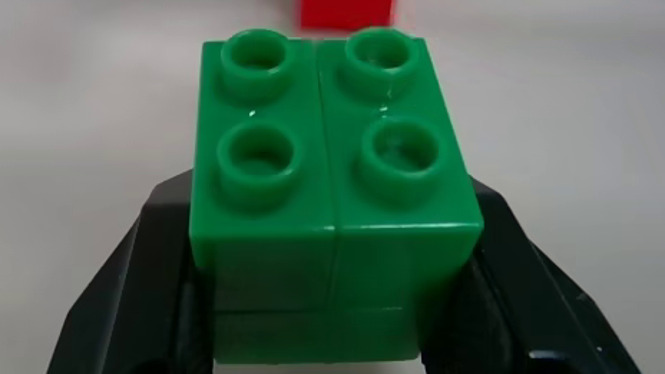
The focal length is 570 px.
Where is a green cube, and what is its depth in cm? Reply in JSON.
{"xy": [262, 217], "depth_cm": 6.5}
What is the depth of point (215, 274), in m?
0.07
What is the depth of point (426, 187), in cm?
6.5
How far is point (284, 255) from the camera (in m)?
0.07
